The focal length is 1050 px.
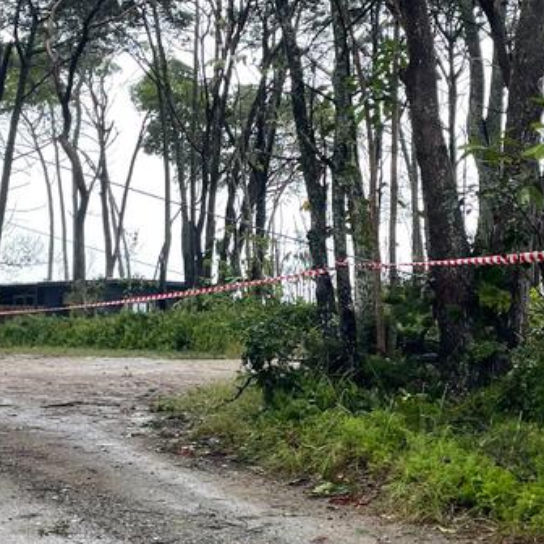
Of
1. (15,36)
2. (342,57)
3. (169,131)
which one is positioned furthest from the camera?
(169,131)

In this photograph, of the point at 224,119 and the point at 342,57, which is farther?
the point at 224,119

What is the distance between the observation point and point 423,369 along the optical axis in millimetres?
8482

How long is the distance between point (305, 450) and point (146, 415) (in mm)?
2877

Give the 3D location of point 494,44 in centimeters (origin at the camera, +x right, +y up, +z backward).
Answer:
(200, 204, -921)

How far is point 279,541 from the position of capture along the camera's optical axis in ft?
18.0

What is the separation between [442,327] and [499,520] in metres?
2.74

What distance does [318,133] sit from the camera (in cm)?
995

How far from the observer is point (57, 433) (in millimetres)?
8765

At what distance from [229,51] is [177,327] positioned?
23.0 feet

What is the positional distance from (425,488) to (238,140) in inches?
806

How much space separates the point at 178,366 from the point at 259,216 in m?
10.7

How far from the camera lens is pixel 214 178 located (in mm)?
23669

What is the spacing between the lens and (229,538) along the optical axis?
556 centimetres

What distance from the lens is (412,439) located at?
6.80m

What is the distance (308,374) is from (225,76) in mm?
15231

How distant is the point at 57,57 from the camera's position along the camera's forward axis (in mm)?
23691

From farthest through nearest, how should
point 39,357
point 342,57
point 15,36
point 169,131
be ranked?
point 169,131, point 15,36, point 39,357, point 342,57

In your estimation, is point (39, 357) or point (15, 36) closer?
point (39, 357)

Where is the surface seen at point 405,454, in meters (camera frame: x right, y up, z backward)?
(0.82, -1.11, -6.61)

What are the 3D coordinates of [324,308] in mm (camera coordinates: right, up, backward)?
(446, -297, -8927)

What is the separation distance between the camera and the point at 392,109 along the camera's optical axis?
8.96m

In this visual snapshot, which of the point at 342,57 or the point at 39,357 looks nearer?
the point at 342,57
